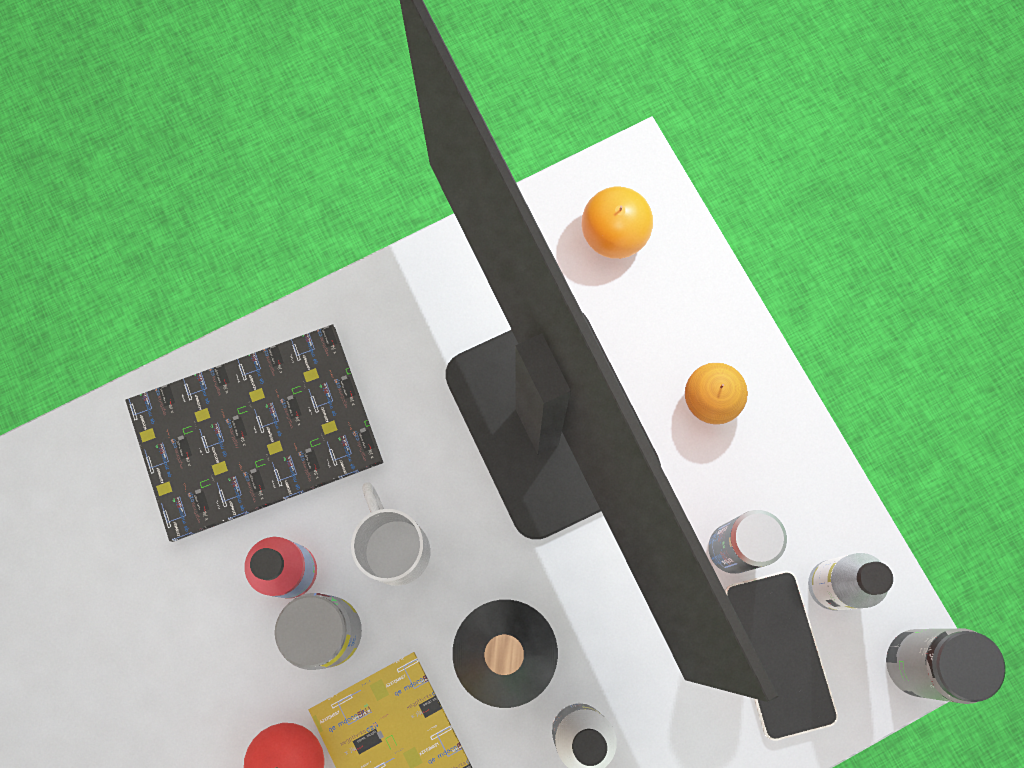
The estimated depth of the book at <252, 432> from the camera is 119 cm.
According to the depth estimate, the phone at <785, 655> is 115 cm from the camera.
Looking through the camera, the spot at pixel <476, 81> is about 198 cm away.
